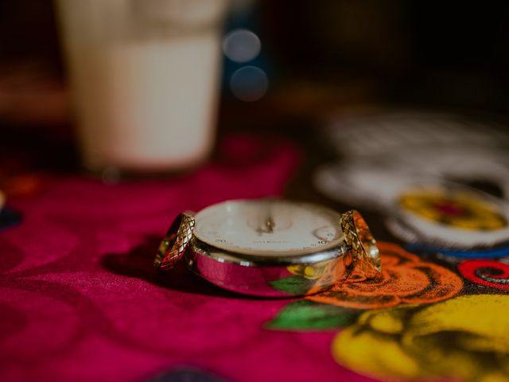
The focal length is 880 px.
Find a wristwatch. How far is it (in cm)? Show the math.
Pixel: (272, 247)
Endpoints: (161, 243), (378, 253)
Span in pixels = sqrt((378 - 161)^2 + (253 - 243)^2) = 217 px
Real span: about 4.7 cm
Distance from the camera = focal length * real span / span in pixels = 880 * 4.7 / 217 = 19.1 cm
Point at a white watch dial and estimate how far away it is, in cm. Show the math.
Pixel: (269, 228)
Endpoints: (196, 224), (340, 229)
Span in pixels = sqrt((340 - 196)^2 + (229 - 224)^2) = 144 px
Real span: about 3.3 cm
Distance from the camera = focal length * real span / span in pixels = 880 * 3.3 / 144 = 20.2 cm
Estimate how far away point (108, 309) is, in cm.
18.4
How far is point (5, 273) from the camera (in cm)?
19.8
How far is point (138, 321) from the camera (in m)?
0.18
